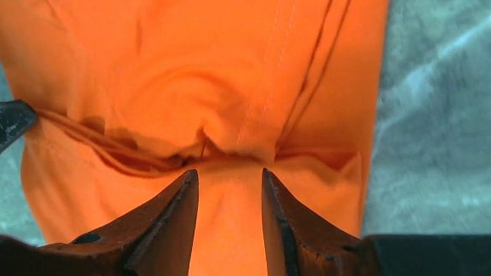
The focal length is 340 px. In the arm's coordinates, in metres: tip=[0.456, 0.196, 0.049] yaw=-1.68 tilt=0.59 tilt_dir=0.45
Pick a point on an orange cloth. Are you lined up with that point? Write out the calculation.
Orange cloth: at (221, 55)
Where the gripper would land: (243, 160)
Gap right in the picture ≈ -0.012 m
Gap up in the picture ≈ 0.049 m
Picture right, in the arm's axes = (cos(yaw), sin(yaw)) = (cos(-1.68), sin(-1.68)) = (-0.109, -0.994)
Picture up, in the arm's axes = (-sin(yaw), cos(yaw)) = (0.994, -0.109)
Move = gap right × picture right + gap up × picture up = -0.012 × (-0.109, -0.994) + 0.049 × (0.994, -0.109) = (0.050, 0.007) m
Goal = tip + move = (0.456, 0.196) + (0.050, 0.007) = (0.506, 0.203) m
Length of the move = √(0.050² + 0.007²) = 0.050 m
Lined up (within 0.02 m)? 0.050 ≥ 0.02, so no
